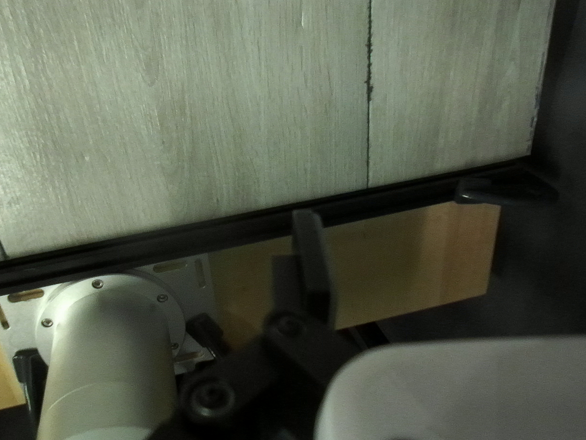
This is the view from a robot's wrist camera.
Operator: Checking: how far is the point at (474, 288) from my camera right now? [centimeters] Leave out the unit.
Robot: 53.8
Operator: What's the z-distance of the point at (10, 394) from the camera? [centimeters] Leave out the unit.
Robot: 43.1
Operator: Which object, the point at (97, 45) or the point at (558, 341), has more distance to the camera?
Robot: point at (97, 45)
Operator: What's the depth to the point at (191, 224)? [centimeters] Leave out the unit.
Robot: 40.5
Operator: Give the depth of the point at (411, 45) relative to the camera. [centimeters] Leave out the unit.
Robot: 39.0
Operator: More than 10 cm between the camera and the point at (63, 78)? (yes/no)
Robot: Yes
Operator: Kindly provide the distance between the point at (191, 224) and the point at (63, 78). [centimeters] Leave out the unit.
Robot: 14.5
